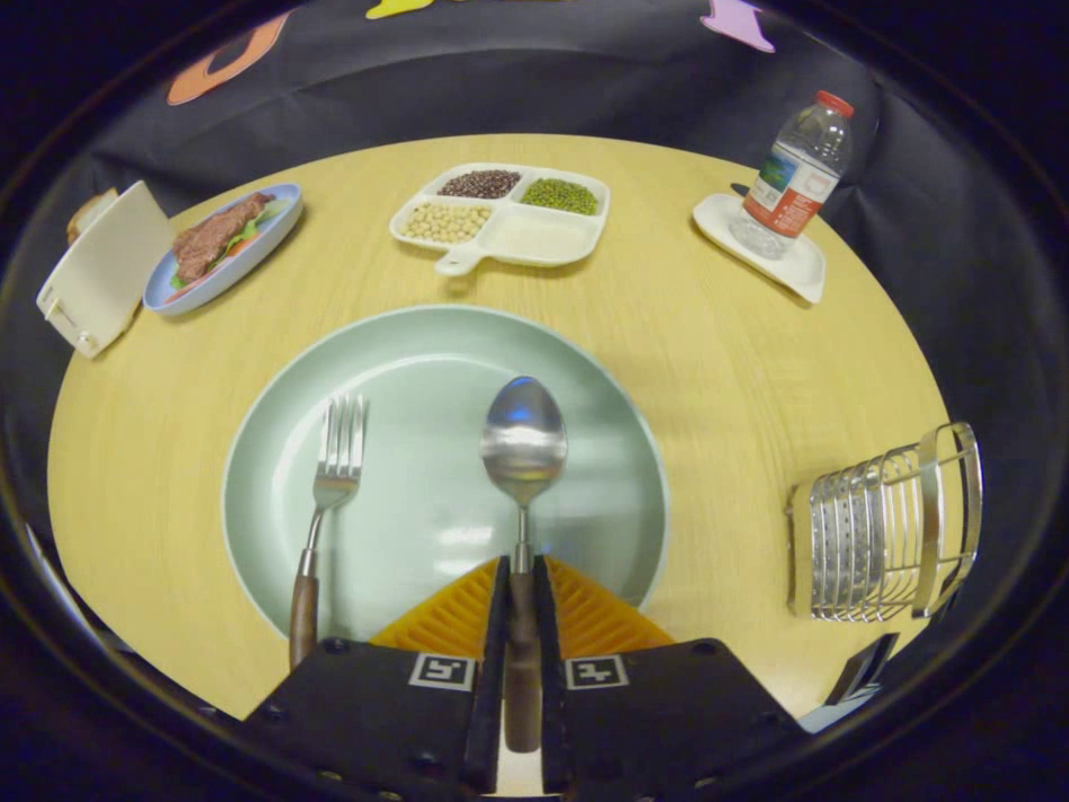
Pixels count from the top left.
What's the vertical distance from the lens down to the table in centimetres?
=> 17.2
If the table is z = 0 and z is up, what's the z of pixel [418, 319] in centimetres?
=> 2.8
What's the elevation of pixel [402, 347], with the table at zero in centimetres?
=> 1.6
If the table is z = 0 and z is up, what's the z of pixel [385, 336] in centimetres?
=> 2.3
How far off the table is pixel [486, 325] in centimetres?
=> 2.6
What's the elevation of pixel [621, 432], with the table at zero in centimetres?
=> 2.2
